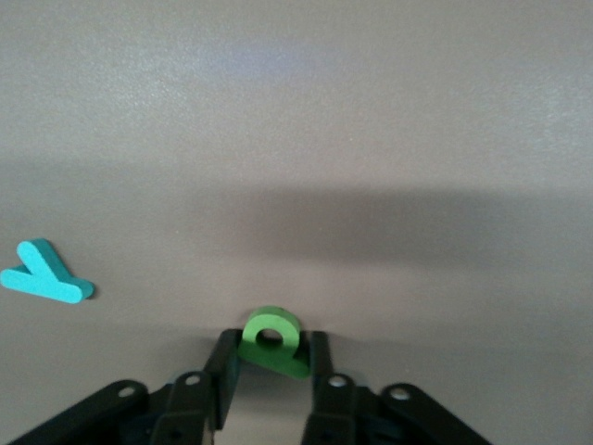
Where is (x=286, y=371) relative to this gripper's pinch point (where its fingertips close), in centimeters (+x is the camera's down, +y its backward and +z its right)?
(0.2, 1.3, 0.6)

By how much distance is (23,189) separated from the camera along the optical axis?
0.147m

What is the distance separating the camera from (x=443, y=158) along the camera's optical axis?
140 mm

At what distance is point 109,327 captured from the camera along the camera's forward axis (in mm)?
158

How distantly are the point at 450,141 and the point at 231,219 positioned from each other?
0.303 ft

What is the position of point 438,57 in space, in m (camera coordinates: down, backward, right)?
(-0.062, -0.134, 0.053)

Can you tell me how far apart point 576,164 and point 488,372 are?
9.4 cm

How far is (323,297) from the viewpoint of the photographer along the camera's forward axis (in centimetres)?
15.2

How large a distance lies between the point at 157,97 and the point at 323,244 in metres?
0.087

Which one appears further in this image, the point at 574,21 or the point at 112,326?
the point at 112,326

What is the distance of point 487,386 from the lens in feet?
0.516

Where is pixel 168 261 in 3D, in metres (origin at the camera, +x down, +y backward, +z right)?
(0.016, -0.151, -0.055)

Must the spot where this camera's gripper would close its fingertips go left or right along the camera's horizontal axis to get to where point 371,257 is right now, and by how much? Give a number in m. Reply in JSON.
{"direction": "right", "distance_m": 0.041}

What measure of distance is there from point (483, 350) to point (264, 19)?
0.532ft

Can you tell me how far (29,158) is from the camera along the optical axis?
0.145m

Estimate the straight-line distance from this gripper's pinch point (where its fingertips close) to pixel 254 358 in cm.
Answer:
1.6

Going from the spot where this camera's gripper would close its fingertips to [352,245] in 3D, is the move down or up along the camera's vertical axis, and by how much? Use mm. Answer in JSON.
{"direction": "up", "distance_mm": 51}

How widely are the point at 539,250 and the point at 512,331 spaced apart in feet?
0.119

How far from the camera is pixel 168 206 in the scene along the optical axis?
0.147m

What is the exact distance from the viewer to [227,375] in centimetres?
13.7

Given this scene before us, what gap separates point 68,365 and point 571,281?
22.3cm

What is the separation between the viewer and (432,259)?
148mm

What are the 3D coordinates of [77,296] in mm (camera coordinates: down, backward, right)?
(30, -146, -91)
